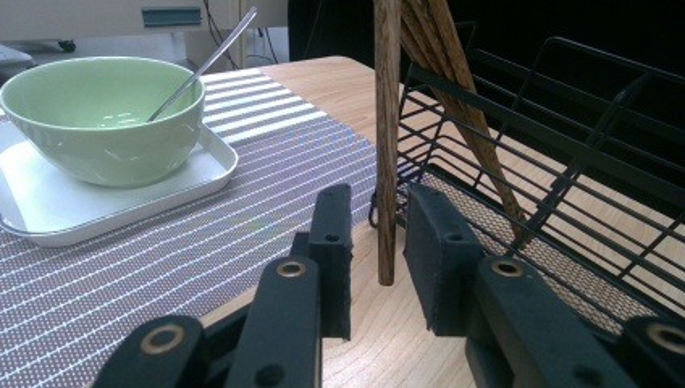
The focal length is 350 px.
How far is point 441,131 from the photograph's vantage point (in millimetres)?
429

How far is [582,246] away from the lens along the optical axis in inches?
10.68

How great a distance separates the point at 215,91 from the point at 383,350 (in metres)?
0.35

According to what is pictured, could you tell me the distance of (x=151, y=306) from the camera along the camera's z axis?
7.77 inches

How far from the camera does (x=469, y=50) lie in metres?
0.24

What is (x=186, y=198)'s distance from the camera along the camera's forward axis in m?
0.26

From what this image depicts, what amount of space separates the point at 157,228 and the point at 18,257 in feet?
0.24

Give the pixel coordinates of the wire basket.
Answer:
[567, 162]

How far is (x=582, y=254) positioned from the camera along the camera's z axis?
281 millimetres

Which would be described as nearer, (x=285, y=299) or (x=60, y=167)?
(x=285, y=299)

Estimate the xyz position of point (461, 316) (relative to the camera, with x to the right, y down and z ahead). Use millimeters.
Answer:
(27, 28, 81)

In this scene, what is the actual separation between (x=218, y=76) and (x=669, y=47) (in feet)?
2.93

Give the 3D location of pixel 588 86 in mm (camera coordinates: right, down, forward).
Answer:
(594, -261, 841)

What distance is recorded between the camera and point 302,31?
141.1 centimetres

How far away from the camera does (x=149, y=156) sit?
23.7 cm

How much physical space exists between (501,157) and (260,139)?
0.27 m

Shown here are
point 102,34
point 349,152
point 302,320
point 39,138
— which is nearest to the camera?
point 302,320

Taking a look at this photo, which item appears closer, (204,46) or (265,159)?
(265,159)
